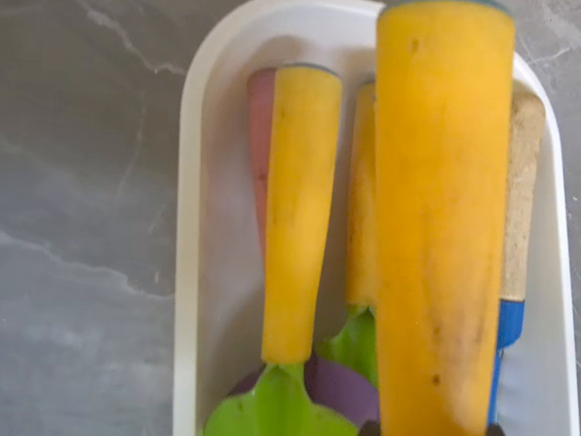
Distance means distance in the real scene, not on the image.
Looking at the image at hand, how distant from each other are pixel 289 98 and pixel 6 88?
0.11 meters

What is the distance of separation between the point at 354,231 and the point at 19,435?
0.455 ft

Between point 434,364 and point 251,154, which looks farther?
point 251,154

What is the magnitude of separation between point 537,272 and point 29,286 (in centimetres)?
20.7

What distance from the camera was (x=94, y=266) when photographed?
0.672 ft

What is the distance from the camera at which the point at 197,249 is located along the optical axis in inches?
5.79

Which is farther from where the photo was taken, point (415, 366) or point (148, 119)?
point (148, 119)

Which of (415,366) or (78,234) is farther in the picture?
(78,234)

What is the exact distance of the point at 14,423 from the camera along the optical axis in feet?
0.65

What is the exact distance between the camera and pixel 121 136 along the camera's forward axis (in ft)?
0.69

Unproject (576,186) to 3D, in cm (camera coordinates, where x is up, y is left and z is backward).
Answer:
(2.1, -19.8, -26.6)

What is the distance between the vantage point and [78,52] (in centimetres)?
20.9

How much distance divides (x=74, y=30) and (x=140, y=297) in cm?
10.5

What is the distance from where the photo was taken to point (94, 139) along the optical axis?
8.17 inches

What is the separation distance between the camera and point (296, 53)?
0.18 meters

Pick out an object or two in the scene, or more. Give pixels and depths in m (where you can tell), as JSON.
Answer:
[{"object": "yellow shovel", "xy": [442, 227]}, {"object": "white storage box", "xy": [192, 240], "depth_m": 0.147}]

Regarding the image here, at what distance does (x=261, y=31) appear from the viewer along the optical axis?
0.542 feet

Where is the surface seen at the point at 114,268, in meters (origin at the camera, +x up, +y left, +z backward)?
(-0.018, 0.066, -0.206)
